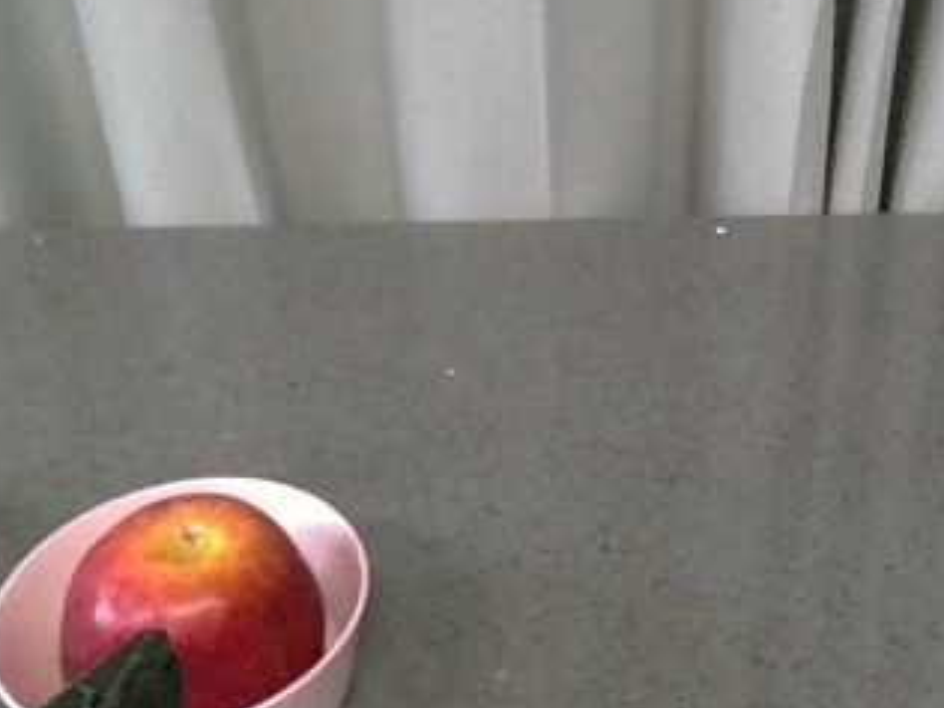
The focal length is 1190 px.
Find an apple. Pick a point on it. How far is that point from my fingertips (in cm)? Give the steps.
Where the fingertips would meet: at (667, 663), depth ≈ 10.0 cm
Apple: at (198, 569), depth ≈ 34.9 cm
Forward = object depth - fingertip depth = 34.9 - 10.0 = 24.9 cm
Right of the fingertips ≈ -11.8 cm
Down from the fingertips ≈ 2.8 cm
Straight-line distance = sqrt(forward^2 + right^2 + down^2) = sqrt(24.9^2 + (-11.8)^2 + 2.8^2) = 27.7 cm
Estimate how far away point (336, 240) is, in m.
0.711
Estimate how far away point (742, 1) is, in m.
0.645
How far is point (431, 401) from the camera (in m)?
0.556
